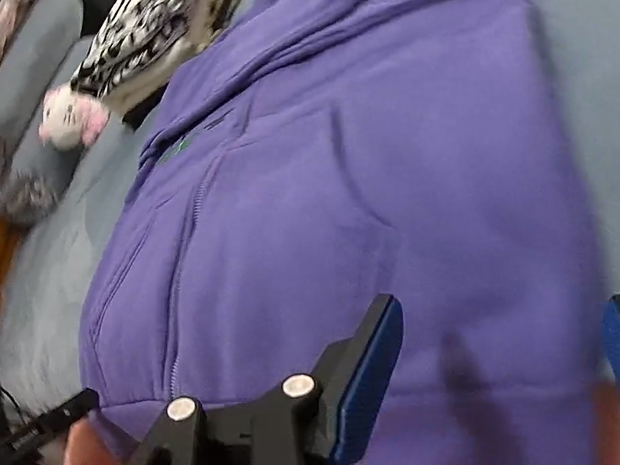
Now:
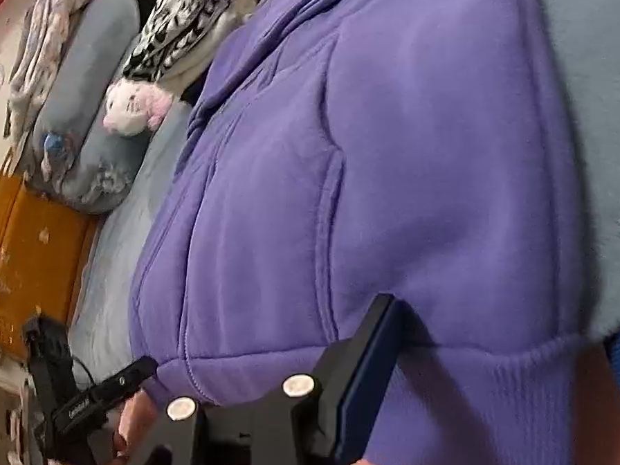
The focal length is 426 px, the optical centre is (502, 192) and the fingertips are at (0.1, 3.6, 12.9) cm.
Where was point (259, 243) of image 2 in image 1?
[281, 302]
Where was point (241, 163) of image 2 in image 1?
[242, 213]
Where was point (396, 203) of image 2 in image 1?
[440, 266]
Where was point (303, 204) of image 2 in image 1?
[341, 268]
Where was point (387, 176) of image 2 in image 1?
[430, 243]
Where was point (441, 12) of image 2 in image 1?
[455, 103]
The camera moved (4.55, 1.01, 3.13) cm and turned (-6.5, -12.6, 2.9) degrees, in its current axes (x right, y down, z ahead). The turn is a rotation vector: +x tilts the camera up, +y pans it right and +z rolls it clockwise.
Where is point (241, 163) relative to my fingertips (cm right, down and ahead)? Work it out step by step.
Same point in image 1: (242, 213)
Lens distortion: noticeable, but triangulation still works here
Corrected for the turn = (242, 213) rotated by (6.5, 12.6, -2.9) degrees = (357, 174)
Disparity in x = 357 − 241 = 116 px
Pixels from centre = 357 − 502 = -145 px
Depth = (focal length × move right − pixels from centre × move ahead) ÷ disparity = (426 × 4.55 − (-145) × 3.13) ÷ 116 = (1938.3 − (-453.85)) ÷ 116 = 2392.15 ÷ 116 = 20.6 cm
Right of the camera ≈ -14.7 cm
Down from the camera ≈ -1.6 cm
From the fingertips = (right, down, depth) − fingertips = (-14.7, -1.6, 20.6) − (0.1, 3.6, 12.9) = (-14.8, -5.2, 7.7) cm
If I closed now, would that point be between the fingertips? no
